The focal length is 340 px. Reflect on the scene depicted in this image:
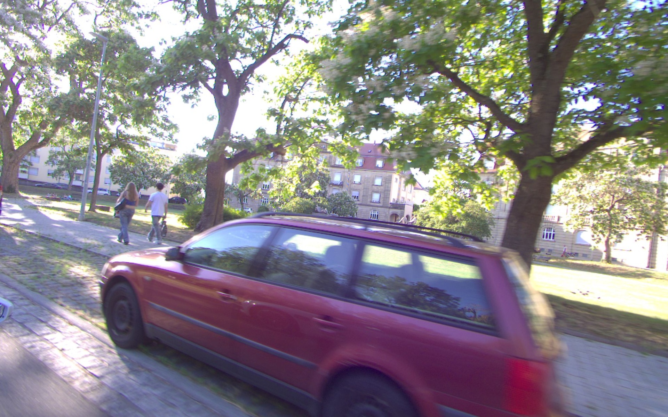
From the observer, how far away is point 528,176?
700cm

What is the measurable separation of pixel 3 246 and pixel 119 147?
10.9m

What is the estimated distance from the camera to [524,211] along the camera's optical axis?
7113 millimetres

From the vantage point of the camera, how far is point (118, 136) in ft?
57.9

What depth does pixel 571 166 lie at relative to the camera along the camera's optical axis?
681 centimetres

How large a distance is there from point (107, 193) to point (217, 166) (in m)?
72.4

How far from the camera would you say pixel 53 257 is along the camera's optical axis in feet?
23.2

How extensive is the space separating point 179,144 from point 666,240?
51101mm

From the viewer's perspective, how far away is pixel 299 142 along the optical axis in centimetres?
1302

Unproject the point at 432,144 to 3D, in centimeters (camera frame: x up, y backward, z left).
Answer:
(136, -659, -187)

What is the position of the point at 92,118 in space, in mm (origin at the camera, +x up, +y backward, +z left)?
(4317, -15503, 11003)

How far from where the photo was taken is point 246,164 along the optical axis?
13.7m

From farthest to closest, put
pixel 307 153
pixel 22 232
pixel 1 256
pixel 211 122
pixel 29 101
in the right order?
pixel 29 101
pixel 307 153
pixel 211 122
pixel 22 232
pixel 1 256

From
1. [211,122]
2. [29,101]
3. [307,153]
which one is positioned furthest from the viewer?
[29,101]

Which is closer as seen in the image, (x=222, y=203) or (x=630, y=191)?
(x=222, y=203)

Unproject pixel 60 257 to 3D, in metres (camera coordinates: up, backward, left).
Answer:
(-0.79, -7.13, 5.71)

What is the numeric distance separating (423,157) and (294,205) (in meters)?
50.9

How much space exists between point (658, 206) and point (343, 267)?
150ft

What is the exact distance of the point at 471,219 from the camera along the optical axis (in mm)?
42496

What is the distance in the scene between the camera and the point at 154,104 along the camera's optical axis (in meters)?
10.3

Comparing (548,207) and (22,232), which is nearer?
(548,207)

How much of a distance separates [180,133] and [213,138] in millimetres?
9685

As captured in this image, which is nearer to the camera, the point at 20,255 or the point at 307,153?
the point at 20,255
